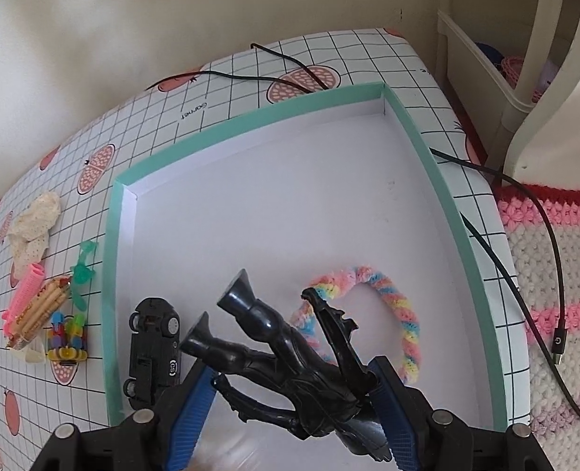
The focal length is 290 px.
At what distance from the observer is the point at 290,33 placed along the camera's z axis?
0.332 metres

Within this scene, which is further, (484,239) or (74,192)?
(74,192)

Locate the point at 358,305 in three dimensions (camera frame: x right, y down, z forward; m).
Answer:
(0.037, 0.037, 0.150)

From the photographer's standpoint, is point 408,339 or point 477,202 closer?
point 408,339

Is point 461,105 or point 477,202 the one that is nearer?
point 477,202

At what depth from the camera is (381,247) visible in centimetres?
15.9

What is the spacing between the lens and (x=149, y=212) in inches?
8.57

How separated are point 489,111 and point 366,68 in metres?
0.138

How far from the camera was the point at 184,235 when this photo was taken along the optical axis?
198 mm

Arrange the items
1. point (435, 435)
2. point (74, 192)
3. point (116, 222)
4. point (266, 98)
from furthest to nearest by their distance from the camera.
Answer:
1. point (74, 192)
2. point (266, 98)
3. point (116, 222)
4. point (435, 435)

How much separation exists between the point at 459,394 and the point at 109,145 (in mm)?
410

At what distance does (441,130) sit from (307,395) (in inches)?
7.88

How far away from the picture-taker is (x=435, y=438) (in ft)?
0.190

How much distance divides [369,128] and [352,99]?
0.024 meters

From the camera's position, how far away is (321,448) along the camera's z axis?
4.83 inches

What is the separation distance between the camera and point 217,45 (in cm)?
34.1

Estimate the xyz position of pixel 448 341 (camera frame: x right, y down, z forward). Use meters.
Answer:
(0.085, 0.053, 0.130)

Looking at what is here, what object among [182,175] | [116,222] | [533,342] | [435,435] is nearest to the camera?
[435,435]

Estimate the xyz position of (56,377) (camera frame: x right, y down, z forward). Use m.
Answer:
(-0.231, 0.126, 0.187)

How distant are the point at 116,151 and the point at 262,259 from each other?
0.242m

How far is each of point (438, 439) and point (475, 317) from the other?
0.083 metres

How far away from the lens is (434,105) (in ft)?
0.654

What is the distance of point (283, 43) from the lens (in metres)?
0.281
